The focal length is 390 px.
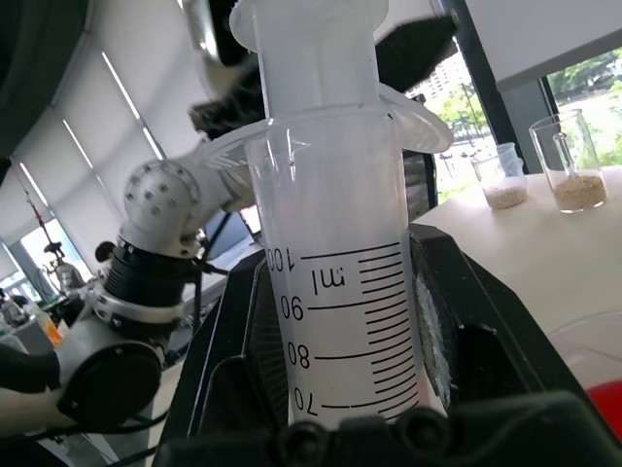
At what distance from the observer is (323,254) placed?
0.079 metres

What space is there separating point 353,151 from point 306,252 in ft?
0.075

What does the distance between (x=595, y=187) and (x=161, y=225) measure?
0.505 meters

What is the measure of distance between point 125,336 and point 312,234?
9.50 inches

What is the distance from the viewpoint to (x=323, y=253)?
79mm

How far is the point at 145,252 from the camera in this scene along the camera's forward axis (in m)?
0.262

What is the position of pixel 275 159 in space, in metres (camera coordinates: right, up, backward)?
(-0.006, 0.016, -0.081)

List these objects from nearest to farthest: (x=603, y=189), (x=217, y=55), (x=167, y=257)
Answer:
(x=217, y=55) < (x=167, y=257) < (x=603, y=189)

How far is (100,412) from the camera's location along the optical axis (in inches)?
10.51

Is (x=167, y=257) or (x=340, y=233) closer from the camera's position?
(x=340, y=233)

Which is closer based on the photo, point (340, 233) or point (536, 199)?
point (340, 233)

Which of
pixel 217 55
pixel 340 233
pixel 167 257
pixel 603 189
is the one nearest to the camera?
pixel 340 233

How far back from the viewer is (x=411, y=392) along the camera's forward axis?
8.5cm

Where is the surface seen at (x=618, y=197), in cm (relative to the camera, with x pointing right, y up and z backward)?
(39.0, 4.5, -47.3)

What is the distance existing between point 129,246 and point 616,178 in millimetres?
613

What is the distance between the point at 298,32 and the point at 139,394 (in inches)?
11.11

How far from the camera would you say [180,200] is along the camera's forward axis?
25.8 cm

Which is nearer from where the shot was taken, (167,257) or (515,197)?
(167,257)

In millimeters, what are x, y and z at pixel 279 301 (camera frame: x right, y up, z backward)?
(-6, -15, -84)

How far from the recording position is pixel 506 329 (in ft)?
0.200

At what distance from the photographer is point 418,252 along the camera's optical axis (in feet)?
0.268

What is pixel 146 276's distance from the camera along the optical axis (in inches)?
10.58
